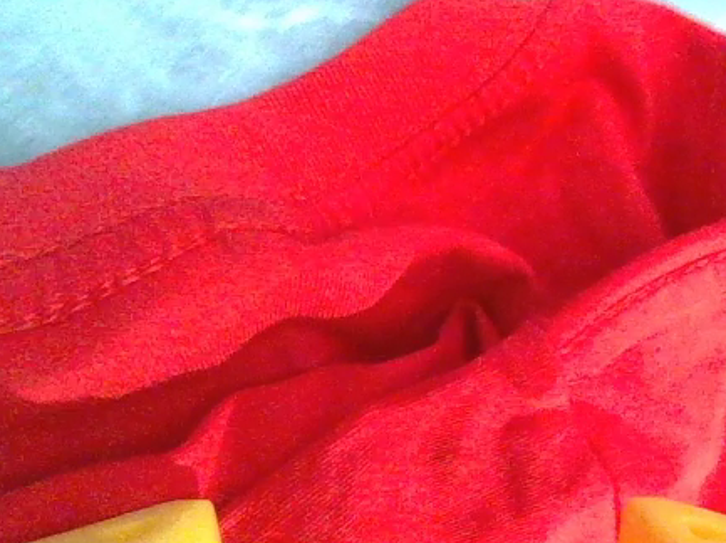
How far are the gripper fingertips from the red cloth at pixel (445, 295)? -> 3.9 cm
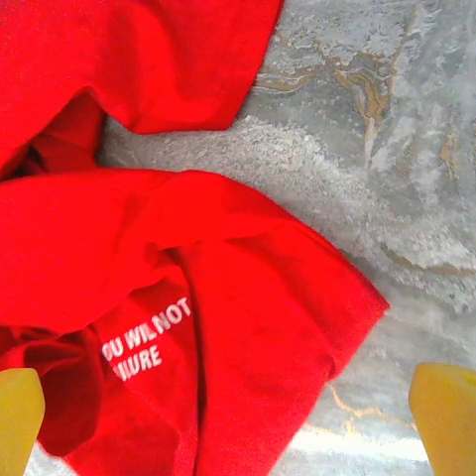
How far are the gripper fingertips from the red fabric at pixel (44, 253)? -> 14.2 cm
